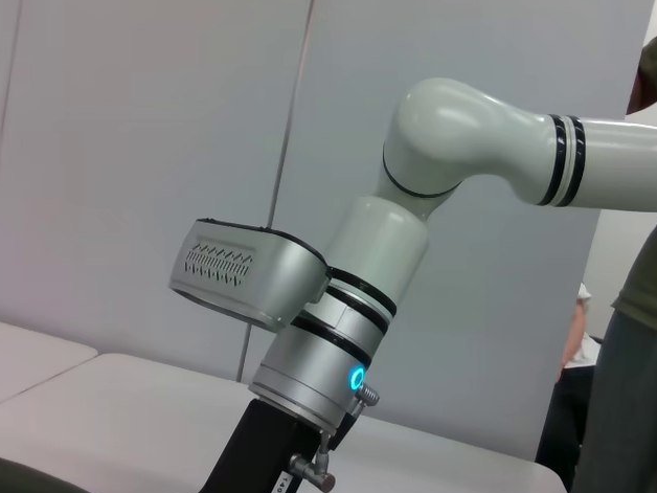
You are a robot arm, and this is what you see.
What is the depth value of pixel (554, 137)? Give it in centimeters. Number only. 40.1
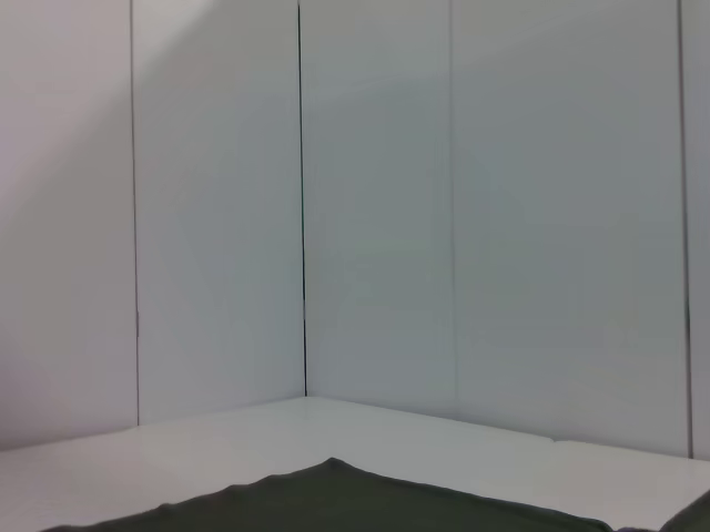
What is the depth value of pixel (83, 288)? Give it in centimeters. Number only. 109.2
